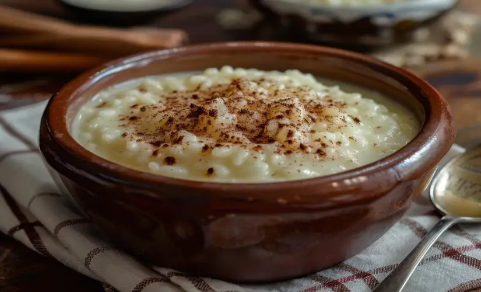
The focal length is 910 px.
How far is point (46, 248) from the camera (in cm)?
34.9
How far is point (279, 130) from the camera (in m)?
0.340
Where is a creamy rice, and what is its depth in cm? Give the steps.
Location: (241, 127)
Endpoints: (73, 124), (418, 129)
Size in pixels = sqrt((418 - 73)^2 + (129 - 124)^2) = 345 px
Real size: about 13.5 cm
Distance from the camera = focal length * real size / size in pixels = 910 * 13.5 / 345 = 35.6 cm
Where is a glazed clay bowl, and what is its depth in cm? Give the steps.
Location: (249, 208)
Endpoints: (60, 182), (433, 167)
Size in pixels = sqrt((433 - 60)^2 + (182 - 167)^2) = 373 px
Real size: about 12.8 cm
Distance from the camera = focal length * real size / size in pixels = 910 * 12.8 / 373 = 31.2 cm
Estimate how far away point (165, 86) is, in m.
0.405
